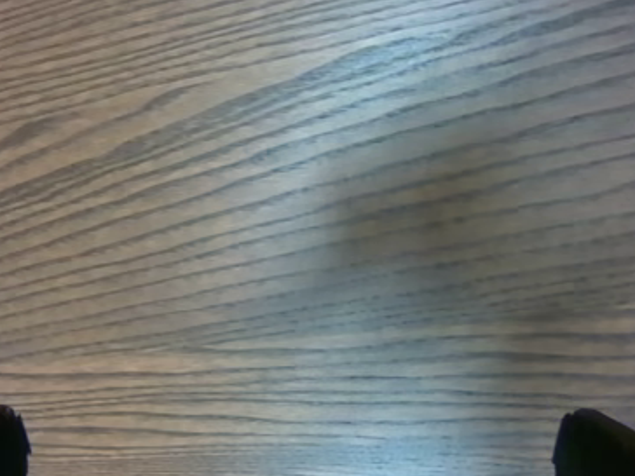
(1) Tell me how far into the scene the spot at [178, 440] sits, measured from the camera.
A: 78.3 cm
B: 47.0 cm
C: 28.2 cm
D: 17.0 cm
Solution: C
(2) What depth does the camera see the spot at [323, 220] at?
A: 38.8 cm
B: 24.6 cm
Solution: B
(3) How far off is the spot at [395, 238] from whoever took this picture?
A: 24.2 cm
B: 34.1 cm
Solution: A
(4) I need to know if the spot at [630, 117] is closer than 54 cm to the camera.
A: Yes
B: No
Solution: A
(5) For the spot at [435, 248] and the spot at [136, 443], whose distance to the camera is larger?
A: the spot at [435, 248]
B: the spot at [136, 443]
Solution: B
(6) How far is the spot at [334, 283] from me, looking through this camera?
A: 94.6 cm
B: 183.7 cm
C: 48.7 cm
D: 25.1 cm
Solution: D
